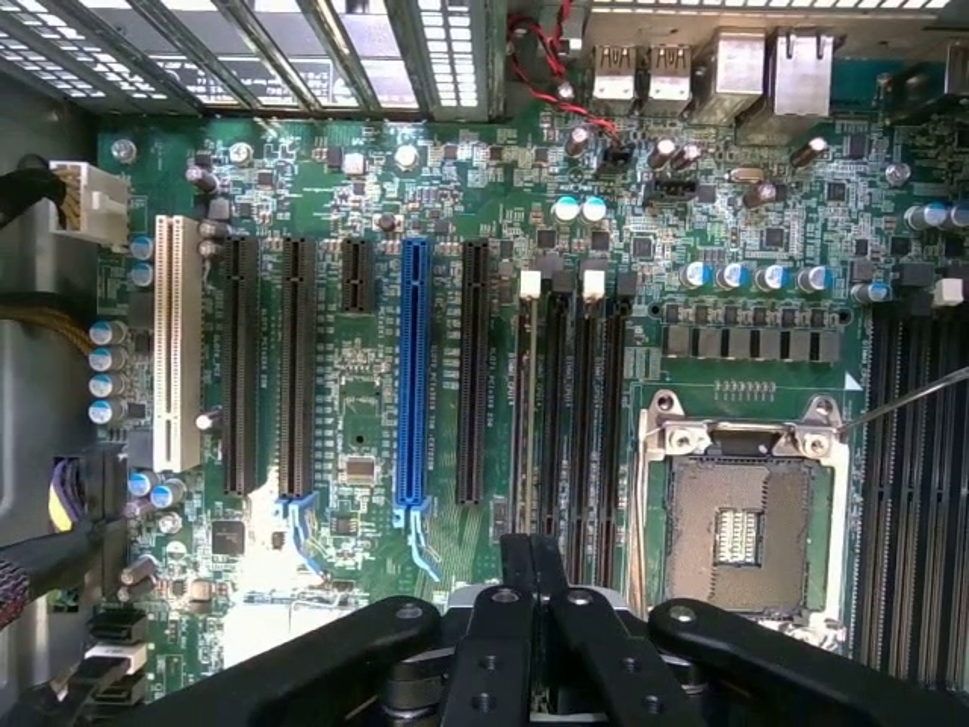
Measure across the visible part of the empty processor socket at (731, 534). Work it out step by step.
Real size ≈ 4.9 cm
Opposite edges: (670, 531), (806, 538)
Size in pixels = √((806 − 670)² + (538 − 531)²) = 136 px
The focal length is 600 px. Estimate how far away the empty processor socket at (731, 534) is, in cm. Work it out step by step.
Depth = focal length × real size ÷ size in pixels = 600 × 4.9 ÷ 136 = 21.6 cm
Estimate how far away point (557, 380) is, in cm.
20.8
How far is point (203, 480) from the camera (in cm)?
21.4
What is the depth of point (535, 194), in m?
0.207
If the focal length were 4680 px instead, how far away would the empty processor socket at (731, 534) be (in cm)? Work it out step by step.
Depth = focal length × real size ÷ size in pixels = 4680 × 4.9 ÷ 136 = 168.6 cm
